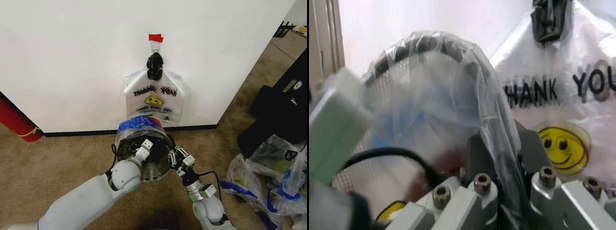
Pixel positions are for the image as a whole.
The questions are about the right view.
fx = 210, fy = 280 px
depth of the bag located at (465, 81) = 13 centimeters
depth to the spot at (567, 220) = 8 centimeters
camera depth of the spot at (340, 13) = 83 centimeters
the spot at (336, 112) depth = 11 centimeters
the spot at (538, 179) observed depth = 9 centimeters
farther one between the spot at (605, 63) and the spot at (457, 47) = the spot at (605, 63)
